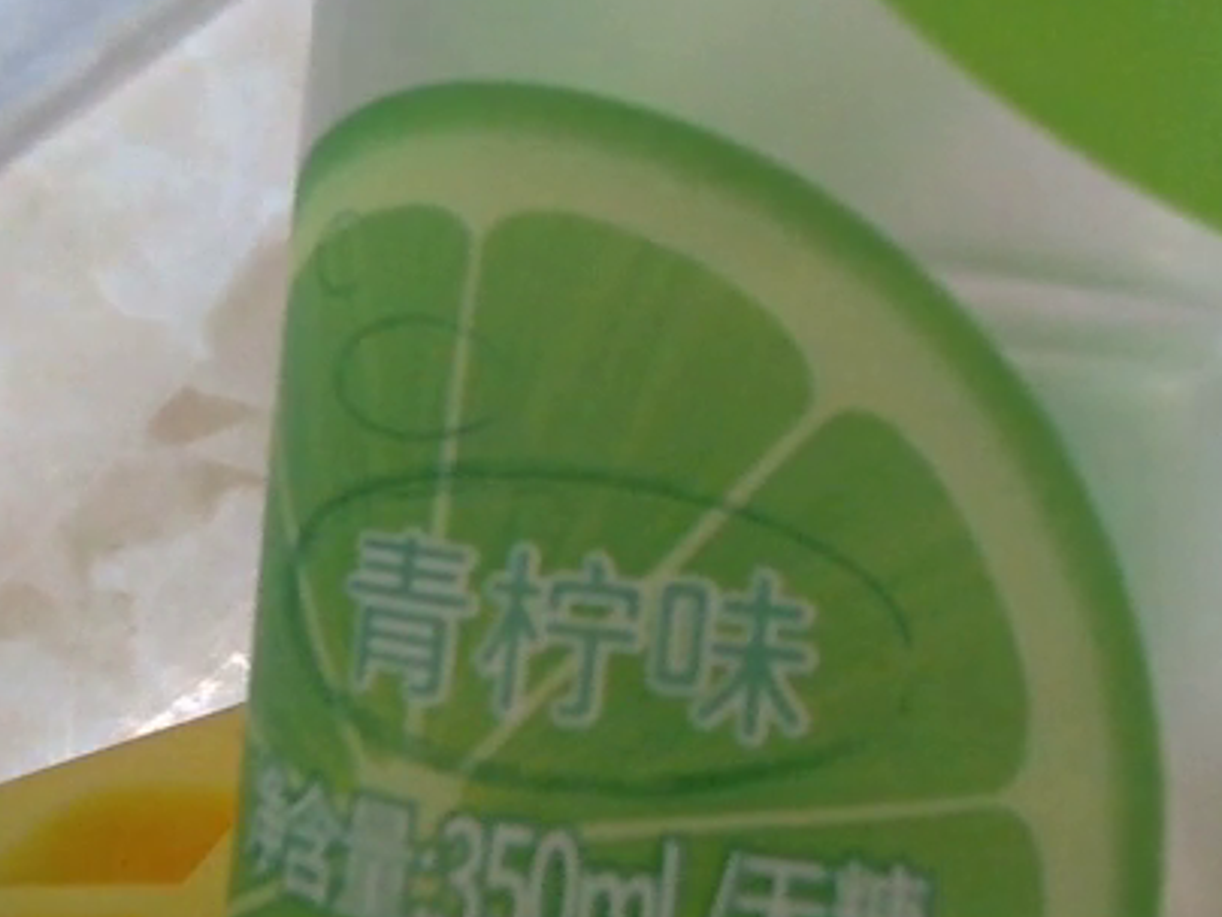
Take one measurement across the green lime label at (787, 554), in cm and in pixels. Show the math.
Actual size: about 3.6 cm
Endpoints: (266, 548), (1110, 559)
Size in the image = sqrt((1110 - 266)^2 + (559 - 548)^2) = 844 px
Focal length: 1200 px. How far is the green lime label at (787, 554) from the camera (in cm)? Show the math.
Depth = focal length * actual size / size in the image = 1200 * 3.6 / 844 = 5.1 cm
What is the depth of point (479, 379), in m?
0.049
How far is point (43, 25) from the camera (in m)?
0.173
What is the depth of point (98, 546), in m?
0.172
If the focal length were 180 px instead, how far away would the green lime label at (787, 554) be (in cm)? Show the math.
Depth = focal length * actual size / size in the image = 180 * 3.6 / 844 = 0.8 cm
